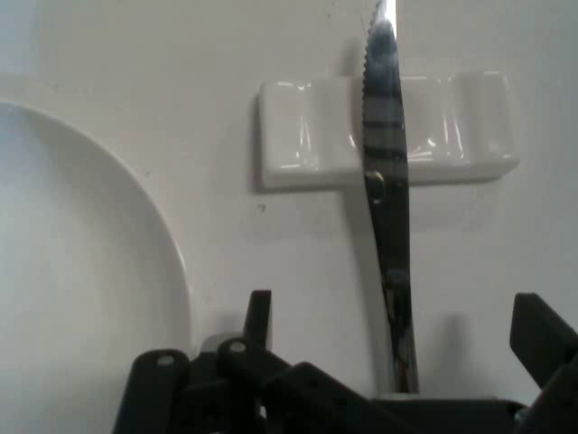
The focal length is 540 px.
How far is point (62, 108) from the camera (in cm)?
22.2
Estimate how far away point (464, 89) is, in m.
0.22
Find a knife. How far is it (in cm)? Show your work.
Position in the image: (384, 124)
Endpoints: (367, 198), (409, 196)
Size in pixels = √((409 - 367)² + (198 - 196)²) = 42 px
Real size ≈ 1.6 cm
Distance = focal length · real size / size in pixels = 540 · 1.6 / 42 = 20.6 cm
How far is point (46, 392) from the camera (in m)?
0.20
